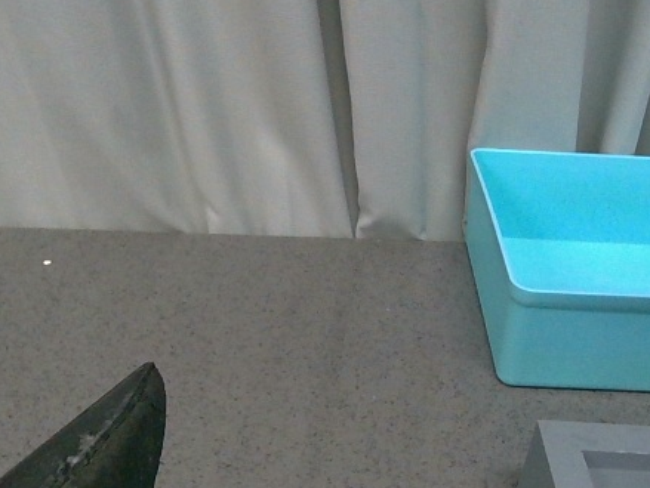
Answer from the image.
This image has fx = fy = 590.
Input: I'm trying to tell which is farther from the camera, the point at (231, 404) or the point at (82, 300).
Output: Of the point at (231, 404) and the point at (82, 300), the one farther from the camera is the point at (82, 300).
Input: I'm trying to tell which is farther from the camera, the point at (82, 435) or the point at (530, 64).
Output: Of the point at (82, 435) and the point at (530, 64), the one farther from the camera is the point at (530, 64).
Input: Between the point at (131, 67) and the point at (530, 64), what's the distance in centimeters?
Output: Straight-line distance, the point at (131, 67) to the point at (530, 64): 37.7 centimetres.
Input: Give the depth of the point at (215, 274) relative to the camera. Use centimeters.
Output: The point at (215, 274) has a depth from the camera of 59.5 centimetres.
